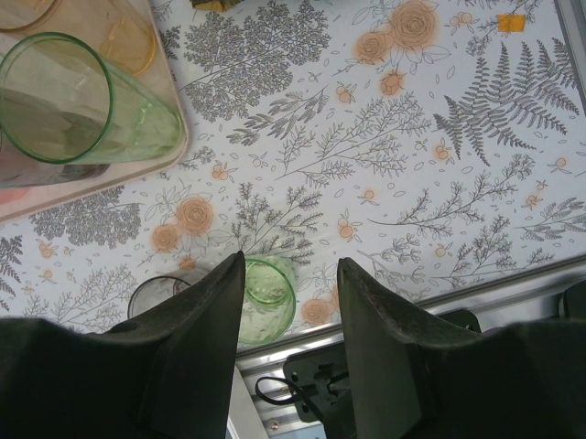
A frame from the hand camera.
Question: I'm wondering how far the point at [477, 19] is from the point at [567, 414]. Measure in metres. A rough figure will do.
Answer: About 0.39m.

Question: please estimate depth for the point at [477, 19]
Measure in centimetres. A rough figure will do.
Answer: It's roughly 33cm from the lens.

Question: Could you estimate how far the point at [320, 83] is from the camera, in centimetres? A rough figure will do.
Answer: About 35cm from the camera.

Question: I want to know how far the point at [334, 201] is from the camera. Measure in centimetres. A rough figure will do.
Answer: Somewhere near 36cm.

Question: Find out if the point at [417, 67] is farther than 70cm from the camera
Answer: no

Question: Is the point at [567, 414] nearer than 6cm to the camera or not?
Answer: yes

